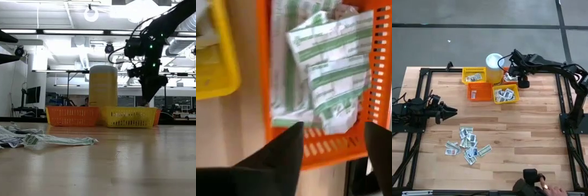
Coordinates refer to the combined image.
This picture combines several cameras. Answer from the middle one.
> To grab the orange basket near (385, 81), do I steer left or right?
right
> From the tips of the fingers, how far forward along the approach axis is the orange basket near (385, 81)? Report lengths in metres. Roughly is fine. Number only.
0.06
